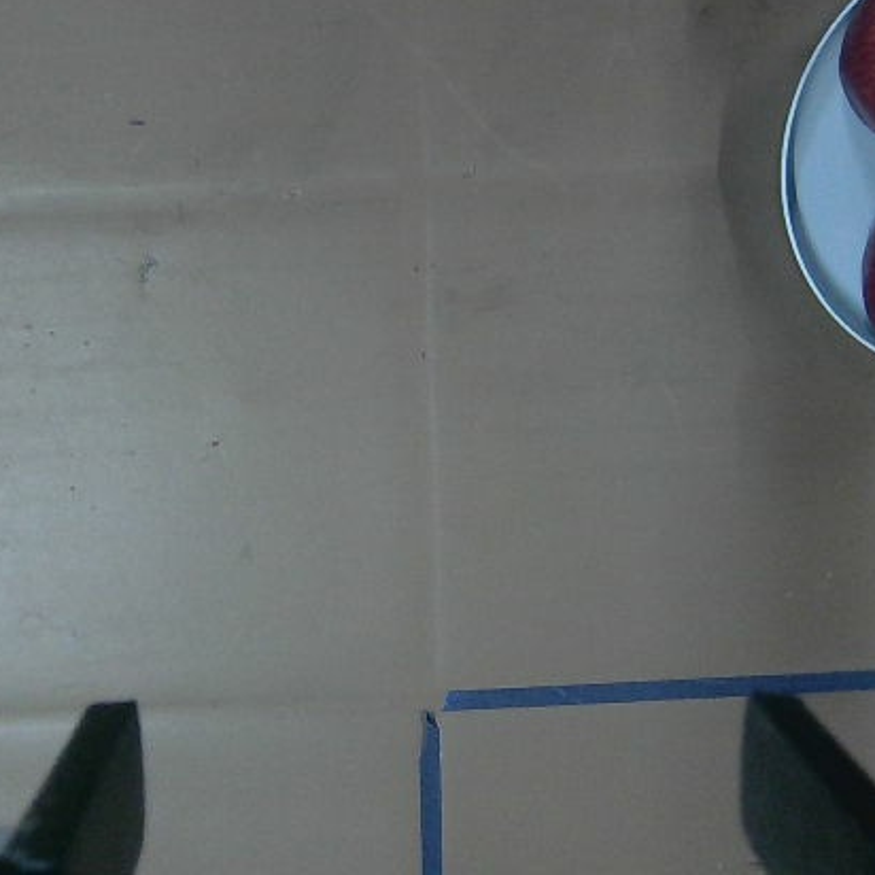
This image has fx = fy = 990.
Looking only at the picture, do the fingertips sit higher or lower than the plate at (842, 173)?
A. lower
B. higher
A

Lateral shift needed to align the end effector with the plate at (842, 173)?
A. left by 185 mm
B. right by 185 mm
B

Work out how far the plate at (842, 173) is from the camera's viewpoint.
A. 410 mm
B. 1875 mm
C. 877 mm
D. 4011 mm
A

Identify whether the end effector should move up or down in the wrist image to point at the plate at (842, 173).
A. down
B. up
B

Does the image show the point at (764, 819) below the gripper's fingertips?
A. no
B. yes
B

